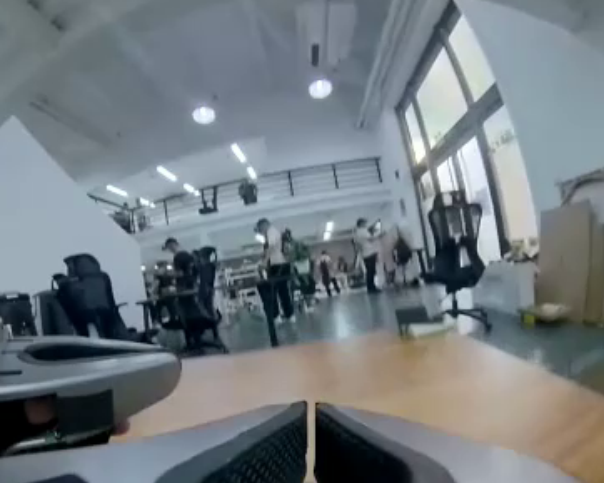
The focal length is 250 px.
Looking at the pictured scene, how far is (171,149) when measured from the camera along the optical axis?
616.4 centimetres

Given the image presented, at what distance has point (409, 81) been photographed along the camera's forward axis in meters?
4.819

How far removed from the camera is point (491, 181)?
3005 millimetres

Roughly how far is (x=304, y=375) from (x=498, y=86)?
136.78 inches

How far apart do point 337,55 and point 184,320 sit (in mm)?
5492

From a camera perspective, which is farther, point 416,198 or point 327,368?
point 416,198

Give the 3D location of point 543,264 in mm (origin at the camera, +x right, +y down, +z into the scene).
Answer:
(2211, 129, 1754)

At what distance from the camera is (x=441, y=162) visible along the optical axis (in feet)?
14.068

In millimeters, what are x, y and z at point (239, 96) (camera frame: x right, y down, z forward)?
(-1473, -3448, 5627)

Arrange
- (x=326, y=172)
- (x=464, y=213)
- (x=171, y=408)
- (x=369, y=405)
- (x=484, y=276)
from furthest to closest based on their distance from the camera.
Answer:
(x=326, y=172), (x=484, y=276), (x=464, y=213), (x=171, y=408), (x=369, y=405)

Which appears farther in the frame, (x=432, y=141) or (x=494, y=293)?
(x=432, y=141)

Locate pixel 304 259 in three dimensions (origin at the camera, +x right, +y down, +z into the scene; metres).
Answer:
(0.017, 0.127, 1.767)

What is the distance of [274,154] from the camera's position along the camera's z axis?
6.497m

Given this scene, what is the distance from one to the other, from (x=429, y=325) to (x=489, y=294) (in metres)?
2.275

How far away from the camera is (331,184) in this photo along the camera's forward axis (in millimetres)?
6396

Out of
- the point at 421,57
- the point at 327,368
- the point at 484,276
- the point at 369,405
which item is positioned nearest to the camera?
the point at 369,405

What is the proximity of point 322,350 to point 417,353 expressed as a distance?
1.016 ft

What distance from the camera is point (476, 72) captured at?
2834 millimetres

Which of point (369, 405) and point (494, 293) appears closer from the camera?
point (369, 405)

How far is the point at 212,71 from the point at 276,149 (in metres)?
2.407

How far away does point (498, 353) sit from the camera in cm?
44.8

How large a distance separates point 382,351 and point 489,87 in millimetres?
3796

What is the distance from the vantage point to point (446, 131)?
3893 millimetres
